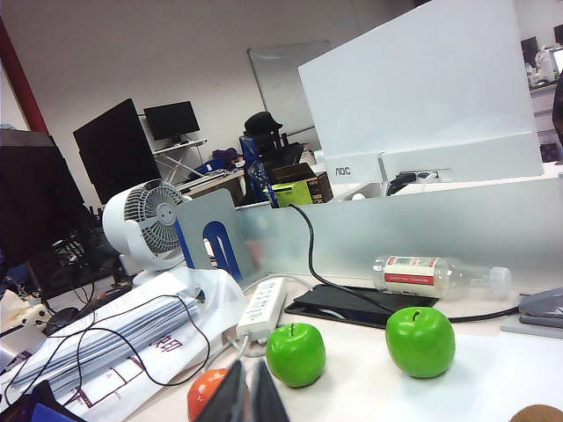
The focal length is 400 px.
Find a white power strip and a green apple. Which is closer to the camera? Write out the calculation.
White power strip: pixel (259, 321), depth ≈ 65.9 cm
Green apple: pixel (419, 333), depth ≈ 45.5 cm
Compare the depths: 45.5 < 65.9
Answer: green apple
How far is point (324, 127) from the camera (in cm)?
102.7
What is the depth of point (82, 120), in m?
3.920
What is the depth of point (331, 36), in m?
5.857
